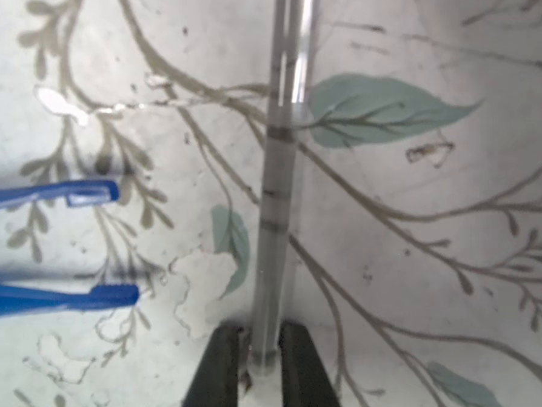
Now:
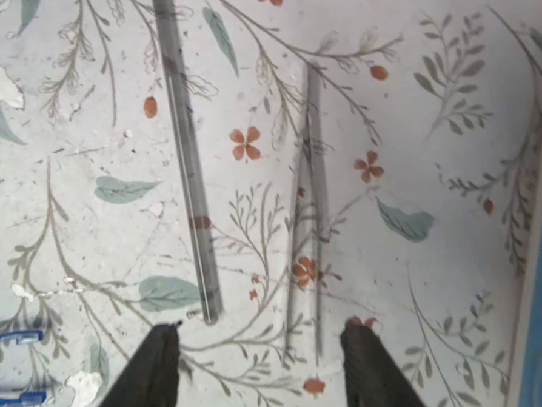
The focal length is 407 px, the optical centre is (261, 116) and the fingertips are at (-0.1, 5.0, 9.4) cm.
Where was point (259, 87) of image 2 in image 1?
out of view
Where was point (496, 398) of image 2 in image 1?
out of view
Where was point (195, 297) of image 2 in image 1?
[428, 119]
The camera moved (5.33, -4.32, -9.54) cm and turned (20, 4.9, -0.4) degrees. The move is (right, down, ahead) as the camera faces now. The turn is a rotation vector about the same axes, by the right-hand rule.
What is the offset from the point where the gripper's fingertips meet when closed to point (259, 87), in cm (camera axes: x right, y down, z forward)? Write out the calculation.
Match in image 1: out of view, so can't triangulate
Depth by eye: about 17.2 cm
Right of the camera = (x - centre x) * depth / focal length = (259 - 261) * 17.2 / 407 = -0.1 cm
Down from the camera = (y - centre y) * depth / focal length = (87 - 116) * 17.2 / 407 = -1.2 cm
Offset = (right, down, depth) - fingertips = (-0.1, -1.2, 17.2) - (-0.1, 5.0, 9.4) = (0.0, -6.2, 7.8) cm
Between the fingers? no
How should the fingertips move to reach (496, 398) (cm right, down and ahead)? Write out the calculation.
Match in image 1: out of view, so can't triangulate
Depth by eye: about 18.4 cm
Right of the camera: about 10.6 cm
Down from the camera: about 12.0 cm
Offset = (right, down, depth) - fingertips = (10.6, 12.0, 18.4) - (-0.1, 5.0, 9.4) = (10.7, 7.0, 9.0) cm
Between the fingers? no
